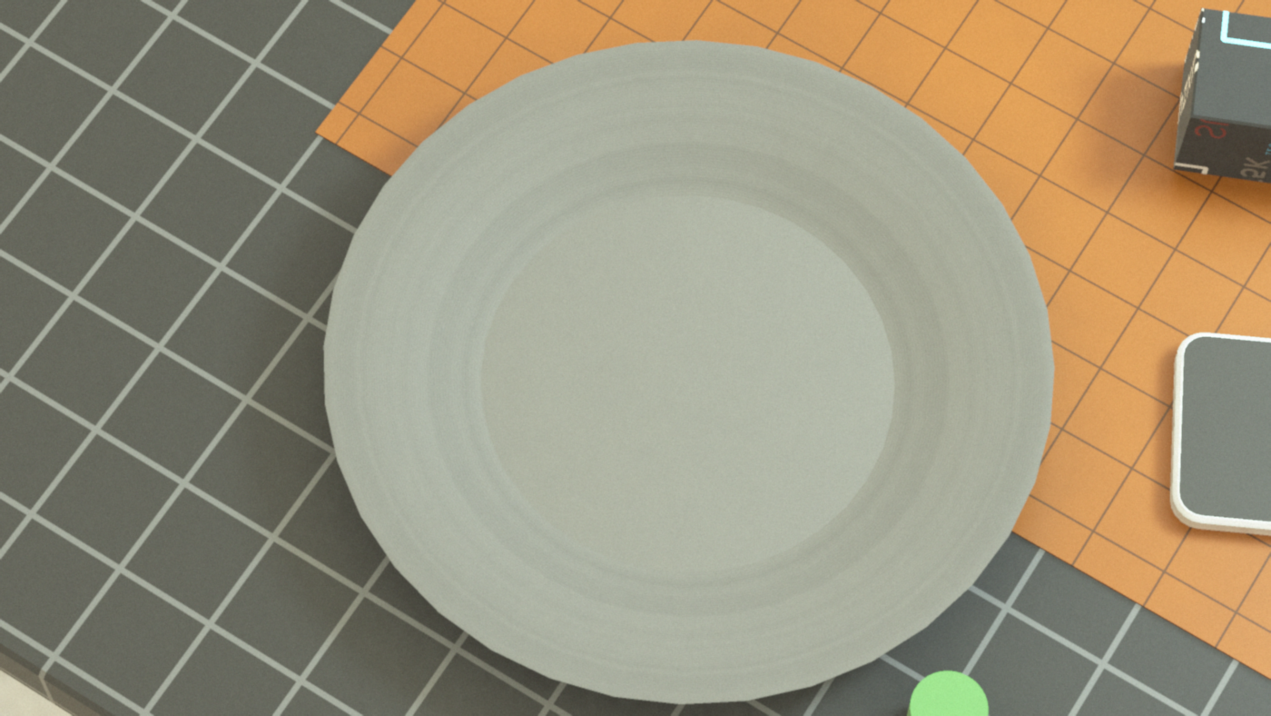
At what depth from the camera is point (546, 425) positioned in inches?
43.12

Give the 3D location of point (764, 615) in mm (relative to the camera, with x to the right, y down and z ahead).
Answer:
(41, 82, 1060)

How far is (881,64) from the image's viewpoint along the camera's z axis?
3.803 ft

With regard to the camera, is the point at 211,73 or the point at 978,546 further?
the point at 211,73

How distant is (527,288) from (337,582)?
12.1cm

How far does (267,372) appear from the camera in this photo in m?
1.108

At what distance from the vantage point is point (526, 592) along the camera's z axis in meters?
1.060

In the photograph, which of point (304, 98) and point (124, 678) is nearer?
point (124, 678)

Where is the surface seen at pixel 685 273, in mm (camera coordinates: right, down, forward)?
(17, -28, 1119)

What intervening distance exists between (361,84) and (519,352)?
0.119m

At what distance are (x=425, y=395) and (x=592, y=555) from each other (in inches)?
3.06

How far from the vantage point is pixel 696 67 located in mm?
1136

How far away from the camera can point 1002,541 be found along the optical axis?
1060mm

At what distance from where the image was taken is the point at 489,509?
1.078 m

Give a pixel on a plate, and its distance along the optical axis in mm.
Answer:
[688,372], 1104 mm

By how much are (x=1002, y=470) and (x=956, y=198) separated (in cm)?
10.0

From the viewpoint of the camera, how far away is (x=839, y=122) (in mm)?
1130
